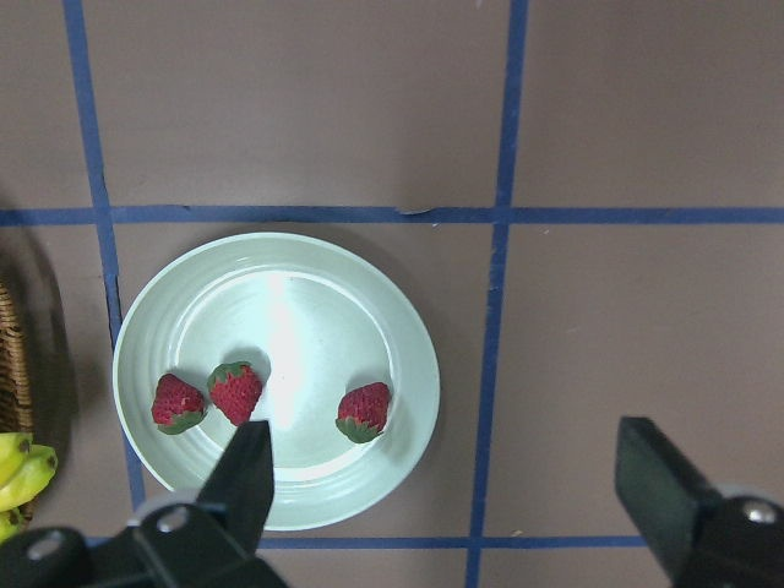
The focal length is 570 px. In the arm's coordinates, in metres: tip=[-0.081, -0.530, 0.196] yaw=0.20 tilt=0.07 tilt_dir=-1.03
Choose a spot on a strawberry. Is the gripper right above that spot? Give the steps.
Strawberry: pixel (360, 422)
Going straight down, the gripper lands at: (420, 268)
Gap right in the picture ~ -0.037 m
Gap up in the picture ~ -0.086 m
Picture right, in the arm's axes = (cos(yaw), sin(yaw)) = (cos(0.20), sin(0.20)) = (0.980, 0.199)
Picture up, in the arm's axes = (-sin(yaw), cos(yaw)) = (-0.199, 0.980)
Move = gap right * picture right + gap up * picture up = -0.037 * (0.980, 0.199) + (-0.086) * (-0.199, 0.980) = (-0.019, -0.092) m
Target = tip + move = (-0.081, -0.530) + (-0.019, -0.092) = (-0.100, -0.622) m
Length of the move = sqrt((-0.019)**2 + (-0.092)**2) = 0.094 m
Lined up (within 0.02 m)? 0.094 >= 0.02, so no
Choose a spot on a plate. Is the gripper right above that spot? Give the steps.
Plate: pixel (287, 303)
Going straight down, the gripper lands at: (420, 268)
Gap right in the picture ~ -0.081 m
Gap up in the picture ~ -0.018 m
Picture right, in the arm's axes = (cos(yaw), sin(yaw)) = (cos(0.20), sin(0.20)) = (0.980, 0.199)
Picture up, in the arm's axes = (-sin(yaw), cos(yaw)) = (-0.199, 0.980)
Move = gap right * picture right + gap up * picture up = -0.081 * (0.980, 0.199) + (-0.018) * (-0.199, 0.980) = (-0.076, -0.034) m
Target = tip + move = (-0.081, -0.530) + (-0.076, -0.034) = (-0.157, -0.564) m
Length of the move = sqrt((-0.076)**2 + (-0.034)**2) = 0.083 m
Lined up (within 0.02 m)? 0.083 >= 0.02, so no
